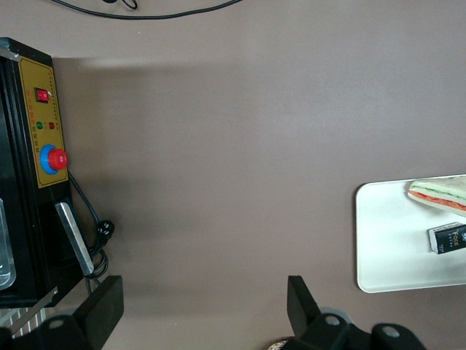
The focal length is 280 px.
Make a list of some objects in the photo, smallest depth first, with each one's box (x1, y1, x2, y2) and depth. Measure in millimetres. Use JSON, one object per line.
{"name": "sandwich", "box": [408, 176, 466, 217], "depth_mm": 516}
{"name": "small black box", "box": [428, 222, 466, 254], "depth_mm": 588}
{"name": "white rectangular tray", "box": [356, 179, 466, 293], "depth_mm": 616}

